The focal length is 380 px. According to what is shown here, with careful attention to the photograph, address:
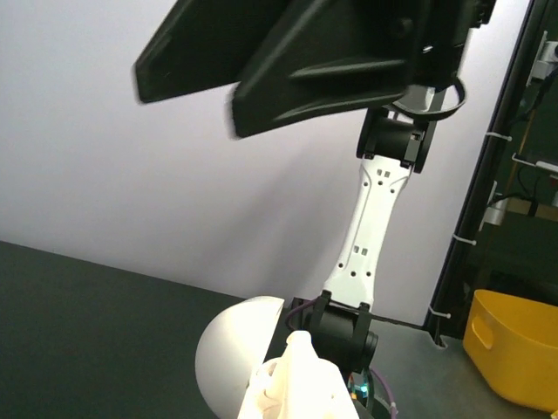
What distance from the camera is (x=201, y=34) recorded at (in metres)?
0.125

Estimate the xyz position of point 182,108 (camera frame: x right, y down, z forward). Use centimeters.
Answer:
(-18.0, -18.9, 72.1)

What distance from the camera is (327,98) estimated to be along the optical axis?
0.121m

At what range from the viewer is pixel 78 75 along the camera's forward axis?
2.376 feet

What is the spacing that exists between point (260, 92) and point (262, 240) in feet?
2.167

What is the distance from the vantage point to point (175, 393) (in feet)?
1.511

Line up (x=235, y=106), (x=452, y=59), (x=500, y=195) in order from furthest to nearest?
(x=500, y=195)
(x=452, y=59)
(x=235, y=106)

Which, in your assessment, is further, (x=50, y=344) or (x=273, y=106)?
(x=50, y=344)

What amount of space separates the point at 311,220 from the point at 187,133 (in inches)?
11.39

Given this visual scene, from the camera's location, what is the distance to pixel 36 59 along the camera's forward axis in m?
0.725

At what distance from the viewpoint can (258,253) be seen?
0.761m

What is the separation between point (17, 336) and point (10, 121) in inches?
17.76

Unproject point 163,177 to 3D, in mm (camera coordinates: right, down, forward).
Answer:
(-223, -62, 747)

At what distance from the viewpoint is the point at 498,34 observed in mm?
667

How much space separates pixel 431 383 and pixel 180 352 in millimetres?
394

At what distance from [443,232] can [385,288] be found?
0.163m

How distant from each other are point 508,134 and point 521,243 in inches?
83.41

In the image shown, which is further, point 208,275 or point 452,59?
point 208,275

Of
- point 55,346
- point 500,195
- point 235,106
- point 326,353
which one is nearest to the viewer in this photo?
point 235,106

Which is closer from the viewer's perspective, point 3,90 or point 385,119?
point 385,119

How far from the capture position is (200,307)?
678mm

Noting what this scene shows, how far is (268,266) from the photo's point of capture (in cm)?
76.4

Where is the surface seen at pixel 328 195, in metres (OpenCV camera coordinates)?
(0.096, -0.026, 0.732)
